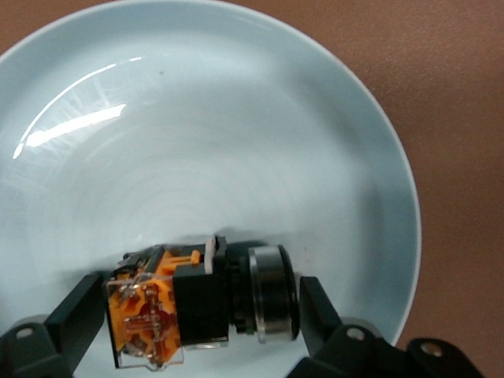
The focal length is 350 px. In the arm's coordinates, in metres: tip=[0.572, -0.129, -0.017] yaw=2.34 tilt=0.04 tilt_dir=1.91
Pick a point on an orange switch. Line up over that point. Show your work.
Orange switch: at (203, 306)
Spot straight below the gripper: (201, 297)
Offset right in the picture ≈ 0.003 m
Offset up in the picture ≈ 0.018 m (measured in the arm's xy plane; from this camera angle, the point appears below the landing spot)
Picture right, in the arm's axes = (cos(yaw), sin(yaw)) = (cos(2.34), sin(2.34)) = (-0.696, 0.718)
Picture up, in the arm's axes = (-sin(yaw), cos(yaw)) = (-0.718, -0.696)
Move = offset right × picture right + offset up × picture up = 0.003 × (-0.696, 0.718) + 0.018 × (-0.718, -0.696) = (-0.015, -0.010) m
New position = tip + move = (0.572, -0.129) + (-0.015, -0.010) = (0.557, -0.139) m
Length of the move = √((-0.015)² + (-0.010)²) = 0.018 m
Lined up to begin with (within 0.02 m)? 0.018 < 0.02, so yes
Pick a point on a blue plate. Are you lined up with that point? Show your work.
Blue plate: at (311, 106)
Spot straight below the gripper: (201, 297)
Offset right in the picture ≈ 0.046 m
Offset up in the picture ≈ 0.086 m
Picture right, in the arm's axes = (cos(yaw), sin(yaw)) = (cos(2.34), sin(2.34)) = (-0.696, 0.718)
Picture up, in the arm's axes = (-sin(yaw), cos(yaw)) = (-0.718, -0.696)
Move = offset right × picture right + offset up × picture up = 0.046 × (-0.696, 0.718) + 0.086 × (-0.718, -0.696) = (-0.094, -0.027) m
New position = tip + move = (0.572, -0.129) + (-0.094, -0.027) = (0.478, -0.156) m
Length of the move = √((-0.094)² + (-0.027)²) = 0.098 m
Lined up (within 0.02 m)? 0.098 ≥ 0.02, so no
